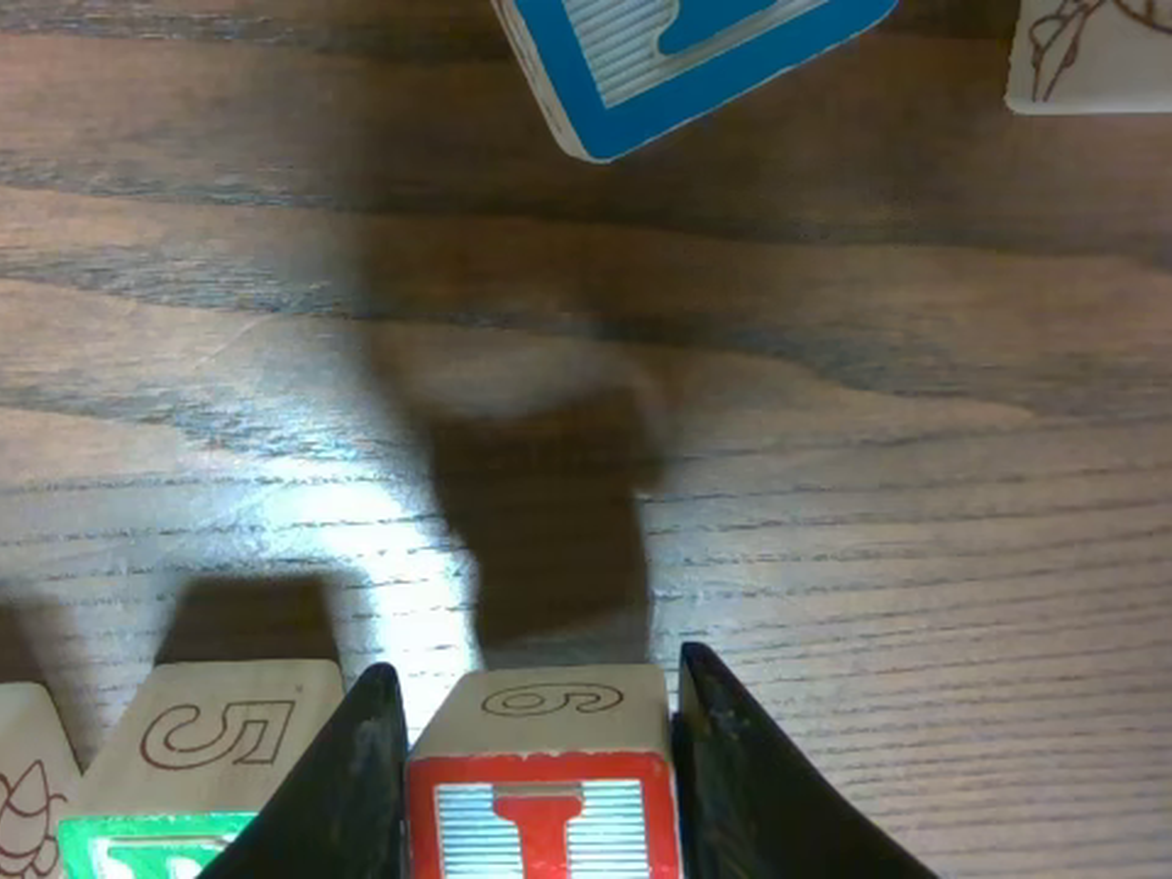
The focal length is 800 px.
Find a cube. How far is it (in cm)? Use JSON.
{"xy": [540, 767], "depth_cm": 8.5}
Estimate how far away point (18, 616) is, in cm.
12.0
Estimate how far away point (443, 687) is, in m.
0.126
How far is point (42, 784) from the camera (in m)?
0.120
